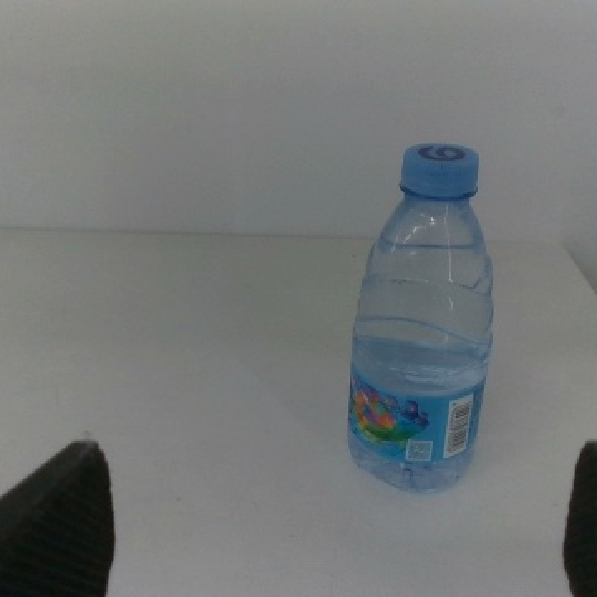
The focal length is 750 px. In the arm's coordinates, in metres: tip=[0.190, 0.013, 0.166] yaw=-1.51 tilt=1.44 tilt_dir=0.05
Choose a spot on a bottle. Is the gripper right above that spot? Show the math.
Bottle: pixel (425, 304)
Where the gripper would land: below the picture
Gap right in the picture: about 0.050 m
Gap up in the picture: about 0.197 m
Picture right, in the arm's axes = (cos(yaw), sin(yaw)) = (cos(-1.51), sin(-1.51)) = (0.061, -0.998)
Picture up, in the arm's axes = (-sin(yaw), cos(yaw)) = (0.998, 0.061)
Move = gap right * picture right + gap up * picture up = 0.050 * (0.061, -0.998) + 0.197 * (0.998, 0.061) = (0.200, -0.038) m
Target = tip + move = (0.190, 0.013) + (0.200, -0.038) = (0.390, -0.025) m
Length of the move = sqrt(0.200^2 + (-0.038)^2) = 0.204 m
Lined up (within 0.02 m)? 0.204 >= 0.02, so no
